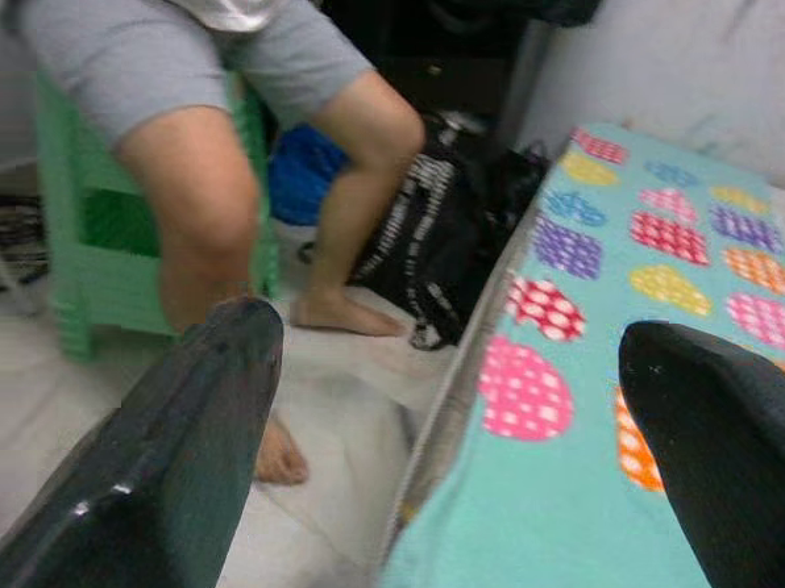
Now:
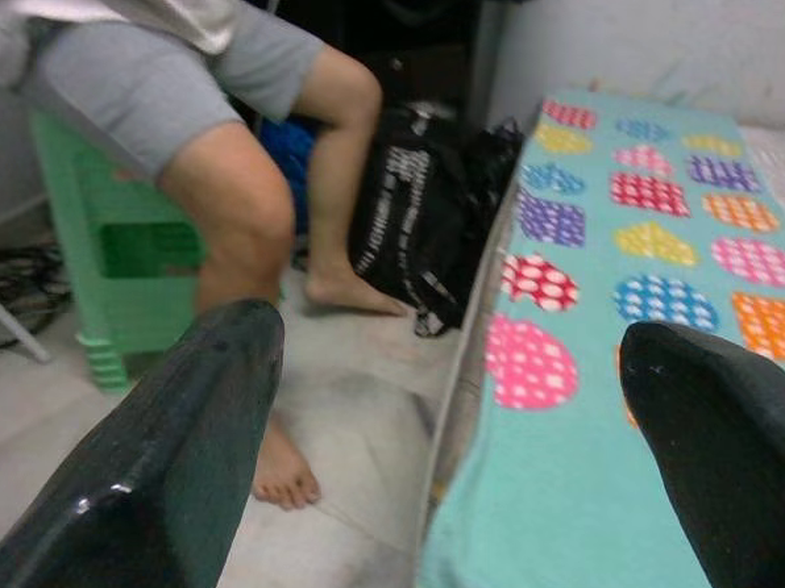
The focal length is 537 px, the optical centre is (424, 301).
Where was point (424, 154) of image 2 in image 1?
[448, 165]
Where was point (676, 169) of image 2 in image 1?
[700, 217]
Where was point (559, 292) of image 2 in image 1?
[565, 322]
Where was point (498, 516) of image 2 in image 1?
[468, 548]
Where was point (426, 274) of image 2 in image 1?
[431, 285]
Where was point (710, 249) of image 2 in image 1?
[725, 302]
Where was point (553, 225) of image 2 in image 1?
[569, 254]
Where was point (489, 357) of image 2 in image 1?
[483, 378]
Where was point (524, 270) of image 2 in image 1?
[533, 294]
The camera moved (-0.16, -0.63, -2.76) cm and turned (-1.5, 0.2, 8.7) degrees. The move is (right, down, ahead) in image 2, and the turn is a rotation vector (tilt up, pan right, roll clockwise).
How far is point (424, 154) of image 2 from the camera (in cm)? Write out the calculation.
In image 1: (448, 165)
Lens distortion: small
Without the rotation = (448, 165) rotated by (1.5, -0.2, -8.7) degrees = (424, 148)
Shift in y = 148 - 154 = -6 px, too small to triangulate
Depth by eye ≈ 120.2 cm
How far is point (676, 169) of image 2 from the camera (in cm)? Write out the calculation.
In image 1: (700, 217)
Lens distortion: small
Without the rotation = (700, 217) rotated by (1.5, -0.2, -8.7) degrees = (682, 162)
Shift in y = 162 - 169 = -7 px, too small to triangulate
Depth by eye ≈ 105.7 cm
